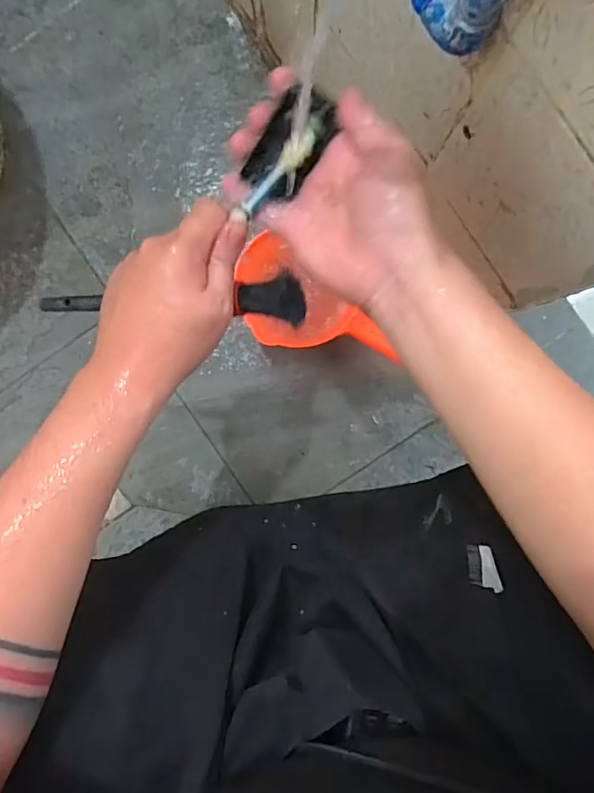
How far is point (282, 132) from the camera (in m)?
0.345
